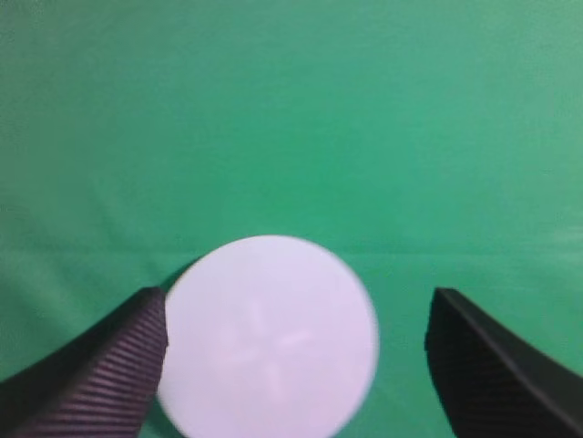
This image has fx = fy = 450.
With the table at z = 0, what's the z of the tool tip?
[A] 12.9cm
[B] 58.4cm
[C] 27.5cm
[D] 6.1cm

A

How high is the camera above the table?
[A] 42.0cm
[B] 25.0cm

B

